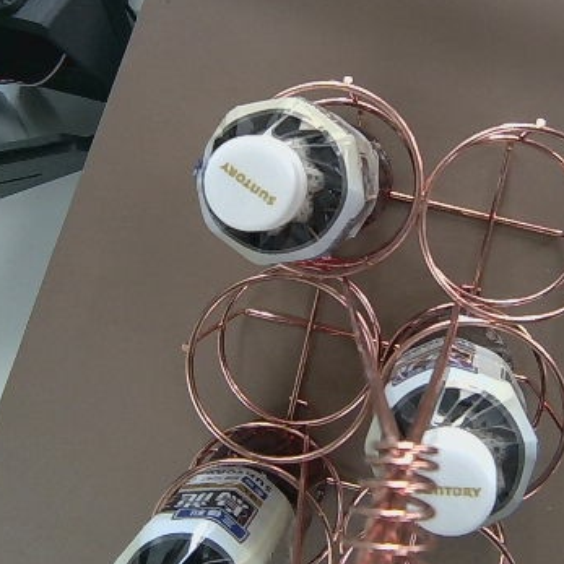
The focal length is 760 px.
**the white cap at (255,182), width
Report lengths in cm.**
around 3.2 cm

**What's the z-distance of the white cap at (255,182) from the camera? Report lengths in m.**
around 0.233 m

